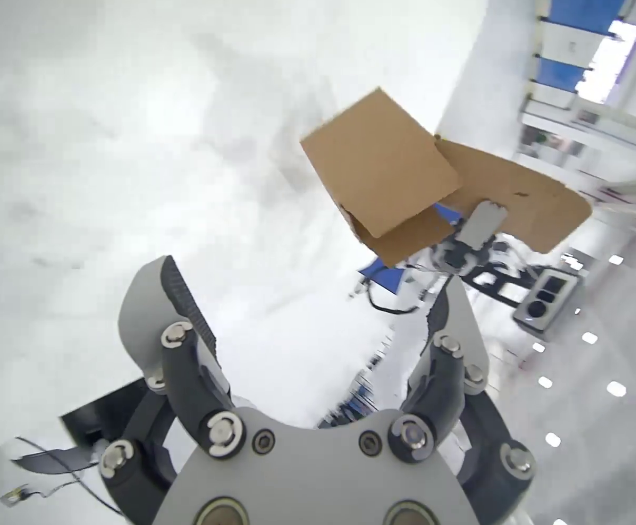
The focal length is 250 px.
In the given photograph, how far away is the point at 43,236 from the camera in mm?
141

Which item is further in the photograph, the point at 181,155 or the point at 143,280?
the point at 181,155

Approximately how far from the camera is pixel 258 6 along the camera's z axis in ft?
0.556

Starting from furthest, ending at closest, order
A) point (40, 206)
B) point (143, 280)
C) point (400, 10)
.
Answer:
point (400, 10)
point (40, 206)
point (143, 280)

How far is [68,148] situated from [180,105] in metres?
0.072

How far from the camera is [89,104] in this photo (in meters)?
0.130

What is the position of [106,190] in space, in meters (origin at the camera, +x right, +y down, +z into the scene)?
(-0.138, -0.047, 0.157)

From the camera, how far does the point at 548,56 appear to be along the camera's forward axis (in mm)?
3484

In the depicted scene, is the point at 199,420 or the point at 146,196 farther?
the point at 146,196

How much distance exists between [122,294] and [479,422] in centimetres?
24.5

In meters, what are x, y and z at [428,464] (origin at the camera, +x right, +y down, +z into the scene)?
(0.025, 0.046, 0.054)

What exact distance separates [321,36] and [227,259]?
0.231 meters

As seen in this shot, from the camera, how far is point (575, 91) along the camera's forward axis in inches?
151.26

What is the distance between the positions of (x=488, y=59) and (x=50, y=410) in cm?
366.1

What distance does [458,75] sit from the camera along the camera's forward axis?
1.603 ft

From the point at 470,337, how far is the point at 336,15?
285mm

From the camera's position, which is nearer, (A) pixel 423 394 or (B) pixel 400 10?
(A) pixel 423 394

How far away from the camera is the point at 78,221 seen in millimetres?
153

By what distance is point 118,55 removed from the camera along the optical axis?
5.07 inches

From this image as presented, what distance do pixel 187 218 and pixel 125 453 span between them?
0.603 feet

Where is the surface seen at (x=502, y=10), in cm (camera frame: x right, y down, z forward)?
(167.0, -228.6, 207.6)

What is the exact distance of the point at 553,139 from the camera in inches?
202.82

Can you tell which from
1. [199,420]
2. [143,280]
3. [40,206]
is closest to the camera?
[199,420]
